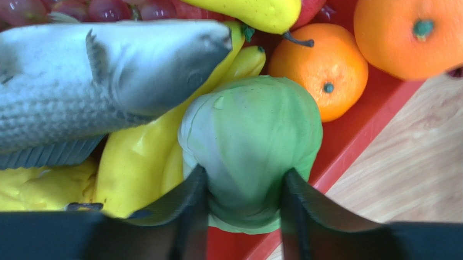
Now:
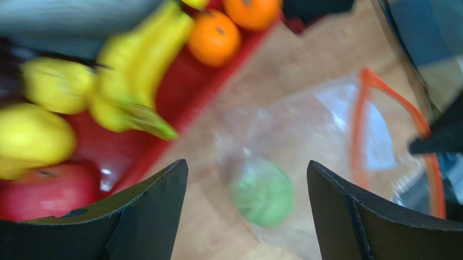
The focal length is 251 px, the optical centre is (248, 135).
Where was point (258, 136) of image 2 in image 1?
hidden
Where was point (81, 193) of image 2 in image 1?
out of view
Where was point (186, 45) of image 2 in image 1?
hidden
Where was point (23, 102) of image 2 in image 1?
out of view
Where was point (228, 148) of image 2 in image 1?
hidden
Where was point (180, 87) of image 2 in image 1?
hidden
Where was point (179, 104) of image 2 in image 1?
hidden
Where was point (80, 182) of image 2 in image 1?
out of view
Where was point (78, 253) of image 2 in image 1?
on the gripper
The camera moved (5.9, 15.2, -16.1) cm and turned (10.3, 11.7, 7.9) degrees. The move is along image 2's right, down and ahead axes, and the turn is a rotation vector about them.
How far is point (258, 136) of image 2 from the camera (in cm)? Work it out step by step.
Match in image 1: hidden, so can't triangulate
Depth by eye ≈ 43.1 cm
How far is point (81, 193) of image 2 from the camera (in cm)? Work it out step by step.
Match in image 1: out of view, so can't triangulate
Depth by eye ≈ 26.7 cm
